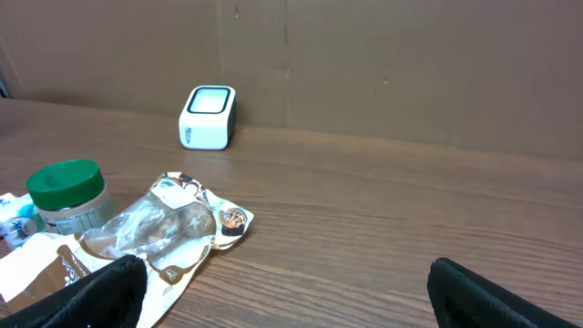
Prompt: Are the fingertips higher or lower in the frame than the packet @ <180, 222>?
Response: lower

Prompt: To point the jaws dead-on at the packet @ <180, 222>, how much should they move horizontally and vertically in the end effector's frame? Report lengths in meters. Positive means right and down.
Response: -0.120, 0.123

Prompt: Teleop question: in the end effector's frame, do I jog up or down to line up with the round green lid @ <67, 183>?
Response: down

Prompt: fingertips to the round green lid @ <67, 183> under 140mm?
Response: nope

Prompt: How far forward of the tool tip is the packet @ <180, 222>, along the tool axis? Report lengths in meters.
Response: 0.194

